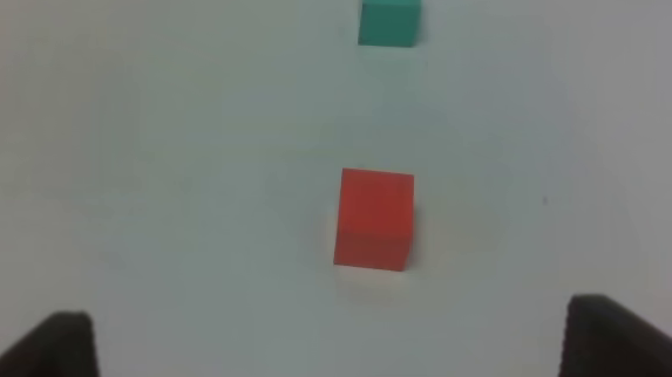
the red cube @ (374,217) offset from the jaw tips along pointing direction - 0.236m
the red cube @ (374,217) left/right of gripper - Right
